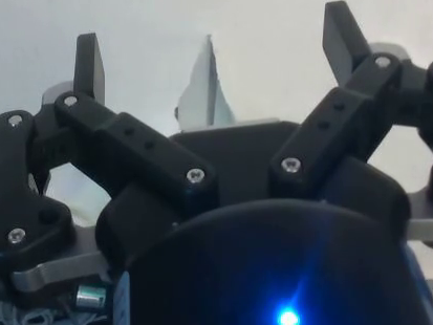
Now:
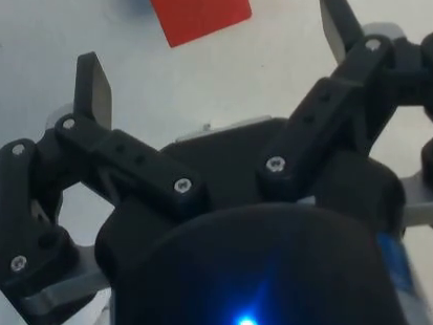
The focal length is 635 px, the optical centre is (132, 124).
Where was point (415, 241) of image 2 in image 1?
hidden
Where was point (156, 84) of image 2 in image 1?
[169, 8]
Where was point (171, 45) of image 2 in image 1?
out of view
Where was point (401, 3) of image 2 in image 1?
out of view
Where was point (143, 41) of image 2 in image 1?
out of view
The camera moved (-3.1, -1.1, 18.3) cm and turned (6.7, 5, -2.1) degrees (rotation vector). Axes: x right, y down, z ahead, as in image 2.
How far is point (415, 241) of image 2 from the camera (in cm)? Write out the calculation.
Match in image 1: hidden, so can't triangulate
Depth: about 52.7 cm
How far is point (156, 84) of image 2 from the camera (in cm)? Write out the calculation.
Match in image 1: (169, 8)
Lens distortion: small
Corrected for the turn = (169, 8) rotated by (-6.7, -5, 2.1) degrees = (116, 84)
Parallax in x = 116 - 156 = -40 px
Pixels from centre = 116 - 132 = -16 px
Depth = (focal length * move right - pixels from centre * move ahead) / parallax = (635 * (-3.1) - (-16) * 18.3) / (-40) = (-1968.5 - (-292.8)) / (-40) = -1675.7 / (-40) = 41.9 cm
